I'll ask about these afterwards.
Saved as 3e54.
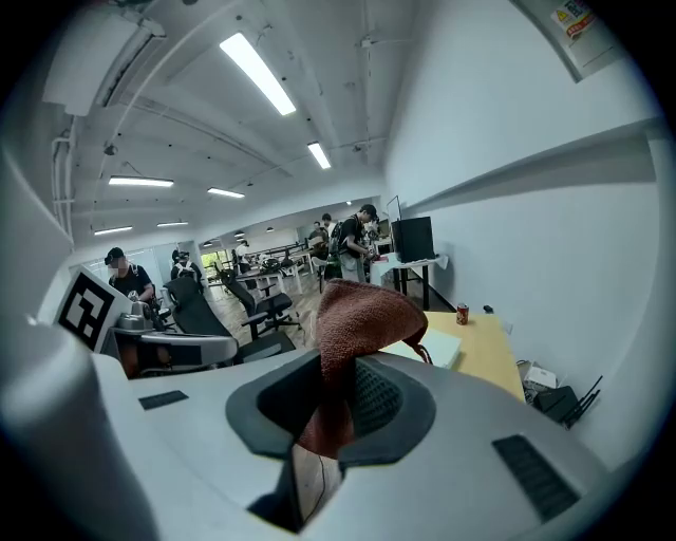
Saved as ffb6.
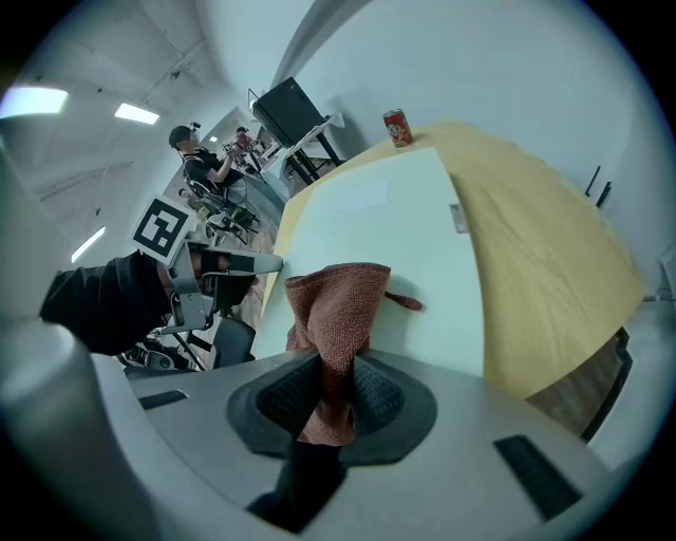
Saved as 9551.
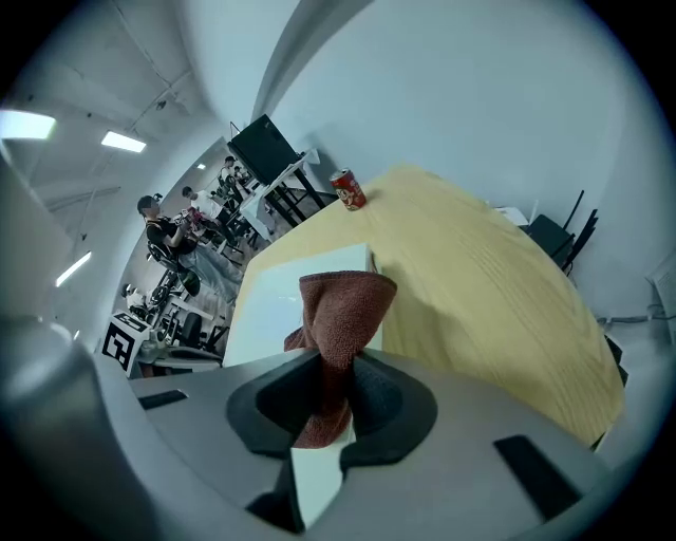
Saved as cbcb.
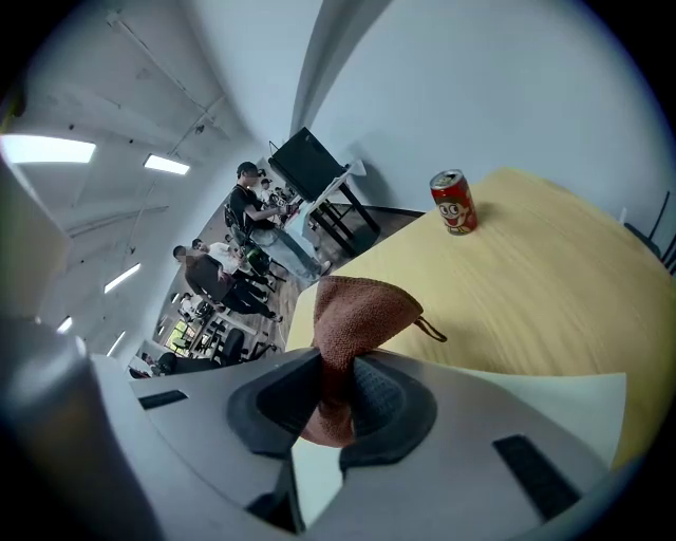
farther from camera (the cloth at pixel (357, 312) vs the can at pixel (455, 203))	the can
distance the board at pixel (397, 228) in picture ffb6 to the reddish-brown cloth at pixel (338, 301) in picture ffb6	0.1 m
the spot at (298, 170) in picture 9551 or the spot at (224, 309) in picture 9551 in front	the spot at (298, 170) in picture 9551
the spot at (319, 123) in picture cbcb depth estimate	1.3 m
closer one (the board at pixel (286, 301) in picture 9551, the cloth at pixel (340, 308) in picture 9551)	the cloth
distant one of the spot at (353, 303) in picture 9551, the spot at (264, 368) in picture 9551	the spot at (353, 303) in picture 9551
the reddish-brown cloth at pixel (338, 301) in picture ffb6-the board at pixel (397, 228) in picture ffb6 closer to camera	the reddish-brown cloth
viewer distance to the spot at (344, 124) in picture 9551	0.9 m
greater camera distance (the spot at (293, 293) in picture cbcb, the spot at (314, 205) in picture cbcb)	the spot at (293, 293) in picture cbcb
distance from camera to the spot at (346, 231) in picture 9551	0.3 m
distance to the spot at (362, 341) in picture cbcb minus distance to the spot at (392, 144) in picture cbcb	-0.8 m
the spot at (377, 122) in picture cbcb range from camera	0.8 m
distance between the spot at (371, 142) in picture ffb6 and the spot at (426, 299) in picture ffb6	1.8 m
